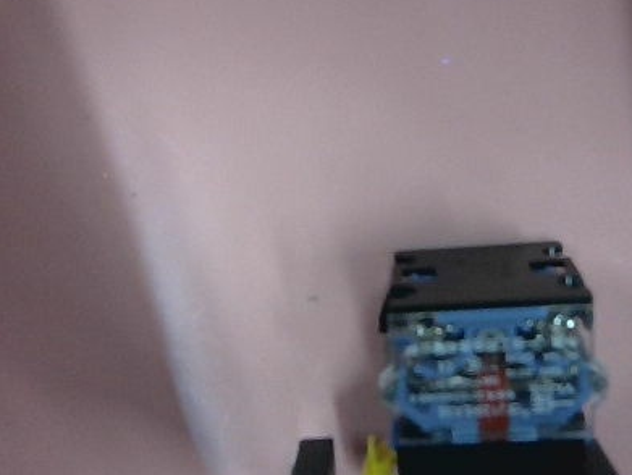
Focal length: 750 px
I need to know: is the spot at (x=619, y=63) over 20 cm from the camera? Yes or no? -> no
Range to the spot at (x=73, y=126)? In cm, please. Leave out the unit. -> 14.5
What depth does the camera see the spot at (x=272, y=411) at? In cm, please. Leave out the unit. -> 16.2
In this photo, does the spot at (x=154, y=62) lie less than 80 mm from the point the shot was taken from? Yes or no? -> no
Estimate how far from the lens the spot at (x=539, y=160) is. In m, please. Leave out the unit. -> 0.135
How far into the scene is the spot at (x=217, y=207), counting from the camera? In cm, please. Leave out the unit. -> 14.7
